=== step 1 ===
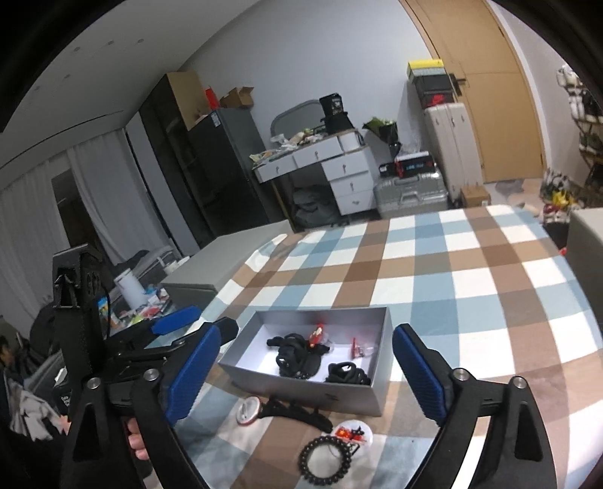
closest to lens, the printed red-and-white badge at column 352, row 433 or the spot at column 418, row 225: the printed red-and-white badge at column 352, row 433
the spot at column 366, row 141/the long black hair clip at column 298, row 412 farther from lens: the spot at column 366, row 141
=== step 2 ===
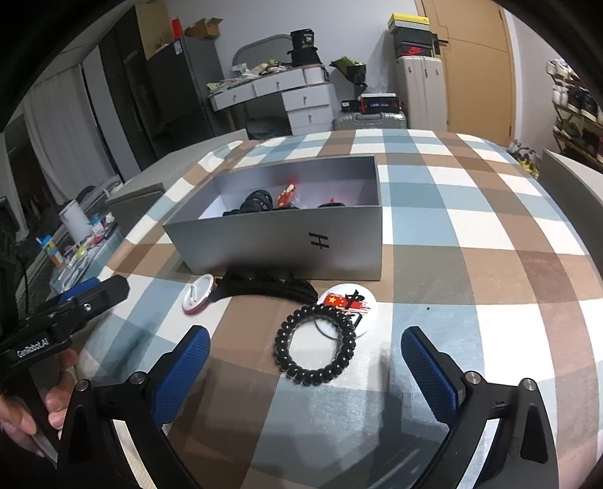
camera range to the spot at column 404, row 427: 9.2 cm
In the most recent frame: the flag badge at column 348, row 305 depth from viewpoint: 15.1 cm
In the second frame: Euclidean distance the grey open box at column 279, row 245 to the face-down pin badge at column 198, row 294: 9.0 cm
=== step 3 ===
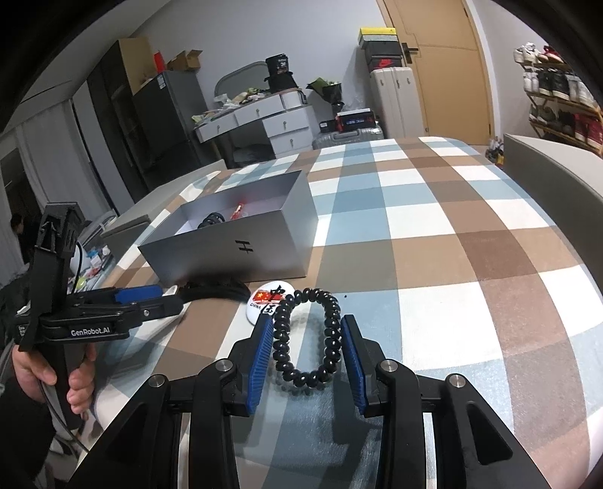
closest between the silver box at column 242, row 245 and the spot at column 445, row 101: the silver box at column 242, row 245
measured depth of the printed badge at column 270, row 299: 17.6 cm
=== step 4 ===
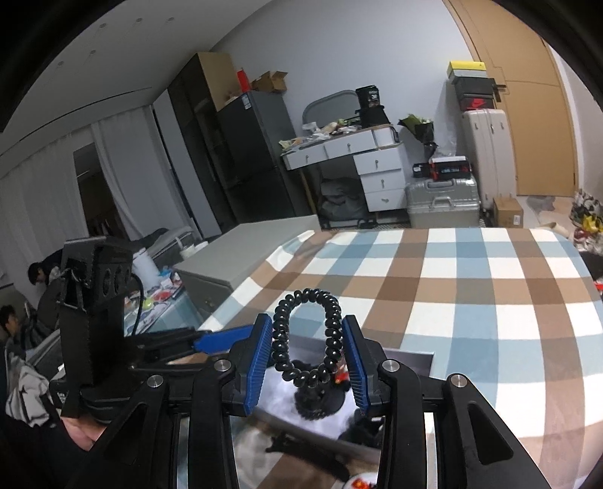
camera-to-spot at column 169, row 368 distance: 11.5 cm
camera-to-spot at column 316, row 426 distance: 19.7 cm
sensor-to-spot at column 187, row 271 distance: 65.6 cm
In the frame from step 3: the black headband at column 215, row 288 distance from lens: 20.3 cm
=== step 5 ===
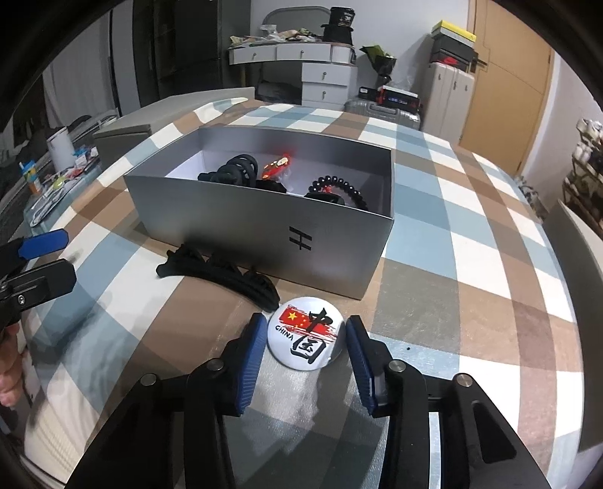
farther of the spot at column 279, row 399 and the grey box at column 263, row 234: the grey box at column 263, row 234
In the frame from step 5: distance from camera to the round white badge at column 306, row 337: 11.6 cm
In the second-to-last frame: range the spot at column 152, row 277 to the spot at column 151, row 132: 276.9 cm
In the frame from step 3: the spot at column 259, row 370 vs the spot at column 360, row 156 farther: the spot at column 360, row 156
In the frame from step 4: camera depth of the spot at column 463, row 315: 25.4 cm
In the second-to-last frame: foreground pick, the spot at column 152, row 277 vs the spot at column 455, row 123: the spot at column 152, row 277
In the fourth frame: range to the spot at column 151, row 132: 240.1 cm
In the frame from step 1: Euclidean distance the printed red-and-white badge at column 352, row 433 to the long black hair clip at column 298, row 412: 6.4 cm
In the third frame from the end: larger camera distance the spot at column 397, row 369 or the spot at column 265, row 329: the spot at column 265, row 329
